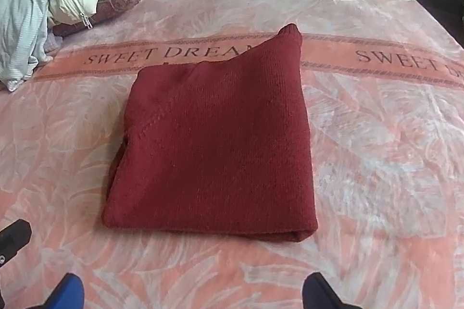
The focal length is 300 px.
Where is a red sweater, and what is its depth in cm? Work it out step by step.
Pixel: (212, 153)
Endpoints: (120, 147), (310, 131)
Span in the image = sqrt((310 - 120)^2 + (147 - 131)^2) = 191 px
Actual span: about 21.3 cm
Depth = focal length * actual span / span in the image = 300 * 21.3 / 191 = 33.5 cm
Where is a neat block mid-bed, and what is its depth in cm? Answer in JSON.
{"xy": [433, 249], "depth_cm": 24.6}
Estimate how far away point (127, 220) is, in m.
0.312
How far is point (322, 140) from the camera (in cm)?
35.2
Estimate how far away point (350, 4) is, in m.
0.568
